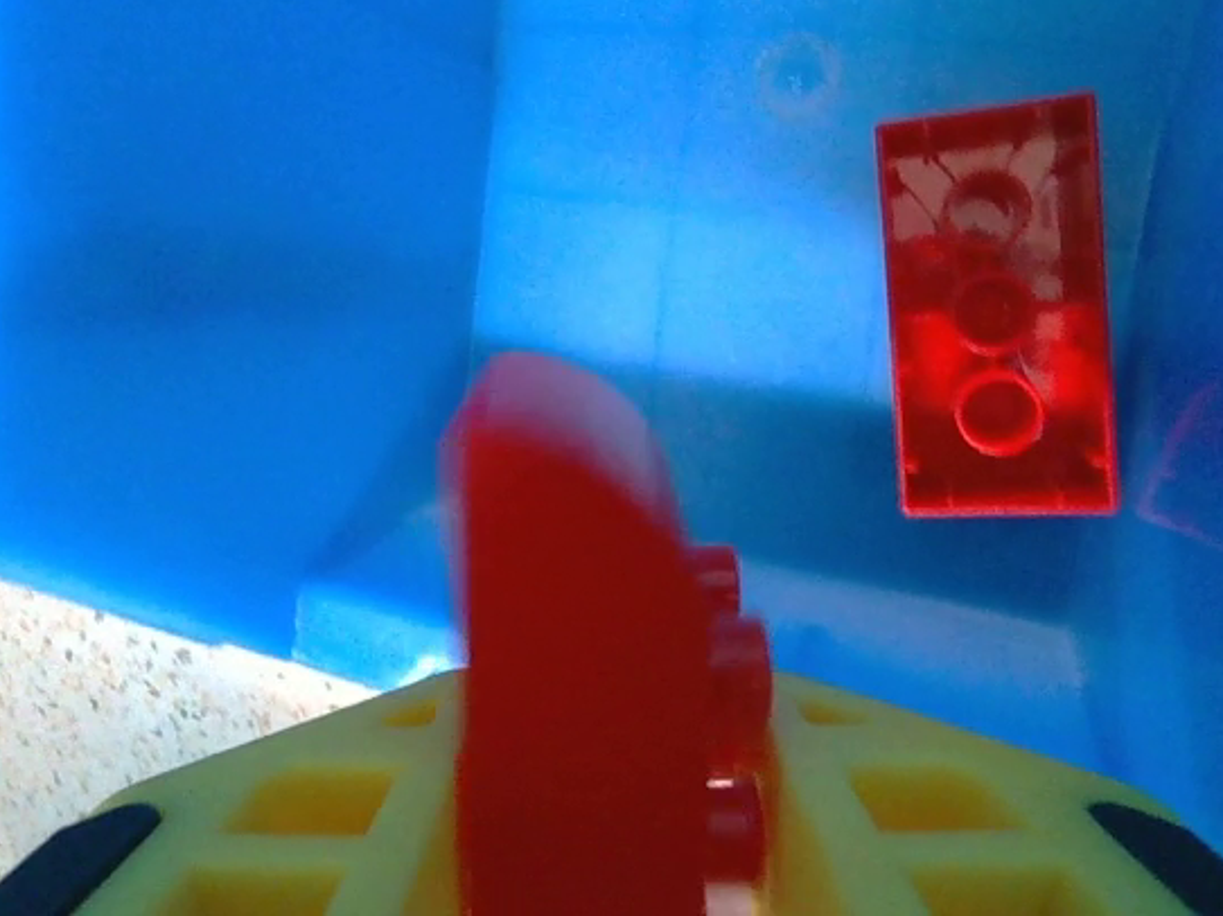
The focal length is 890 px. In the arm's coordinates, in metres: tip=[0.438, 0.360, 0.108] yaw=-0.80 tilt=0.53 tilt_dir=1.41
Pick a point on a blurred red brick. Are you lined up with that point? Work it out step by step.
Blurred red brick: at (587, 648)
Where the gripper would land: (614, 711)
Error right in the picture ≈ 0.005 m, ignoring height (the point only appears left of the landing spot because of the viewpoint)
Error up in the picture ≈ 0.016 m
Picture right, in the arm's axes = (cos(yaw), sin(yaw)) = (cos(-0.80), sin(-0.80)) = (0.697, -0.717)
Picture up, in the arm's axes = (-sin(yaw), cos(yaw)) = (0.717, 0.697)
Move = error right × picture right + error up × picture up = 0.005 × (0.697, -0.717) + 0.016 × (0.717, 0.697) = (0.015, 0.008) m
Target = tip + move = (0.438, 0.360) + (0.015, 0.008) = (0.453, 0.368) m
Distance to move = √(0.015² + 0.008²) = 0.017 m
Lined up (within 0.02 m)? 0.017 < 0.02, so yes
